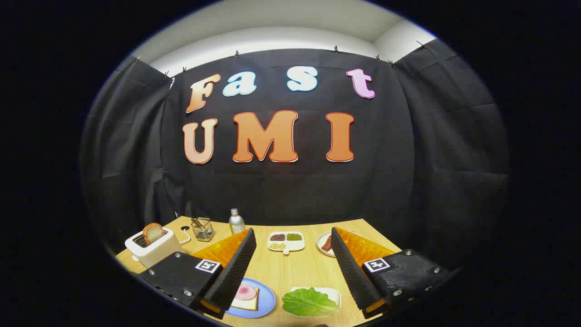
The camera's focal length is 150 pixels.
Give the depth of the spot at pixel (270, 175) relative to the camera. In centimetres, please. about 81.5 centimetres
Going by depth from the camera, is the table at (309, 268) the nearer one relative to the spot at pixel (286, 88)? yes
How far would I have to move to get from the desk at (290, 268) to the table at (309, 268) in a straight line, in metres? about 0.065 metres
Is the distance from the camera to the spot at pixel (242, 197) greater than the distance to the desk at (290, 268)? yes
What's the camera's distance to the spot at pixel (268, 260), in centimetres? about 45.2 centimetres
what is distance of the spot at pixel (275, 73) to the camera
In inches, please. about 29.0 inches
